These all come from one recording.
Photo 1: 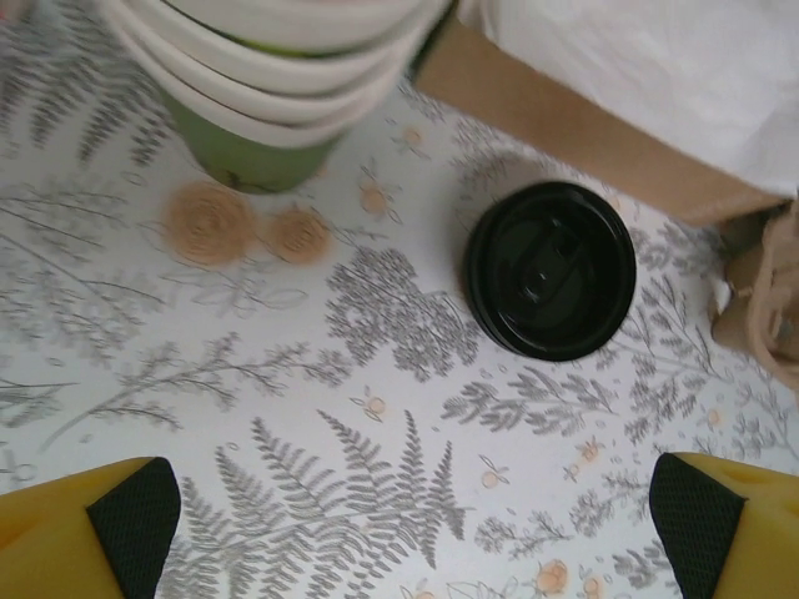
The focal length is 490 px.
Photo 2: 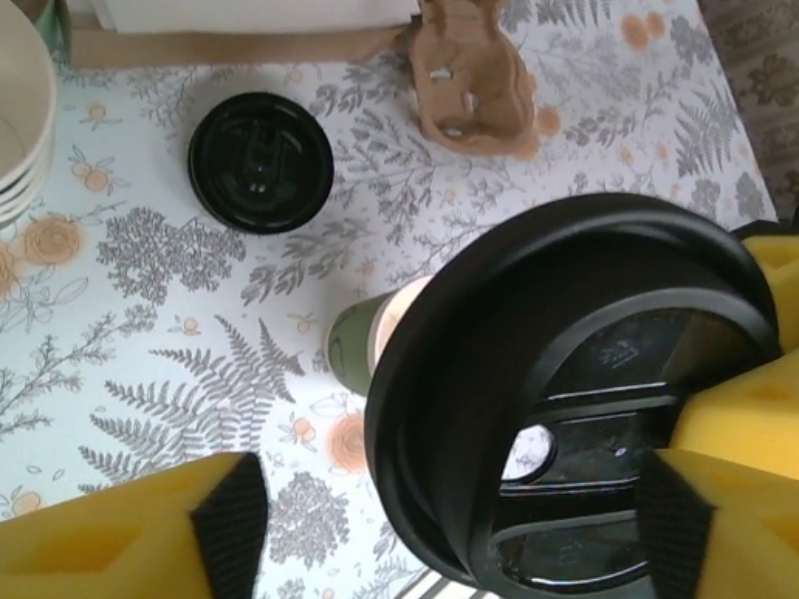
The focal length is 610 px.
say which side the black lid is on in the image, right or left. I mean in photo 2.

left

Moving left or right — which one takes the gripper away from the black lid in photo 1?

left

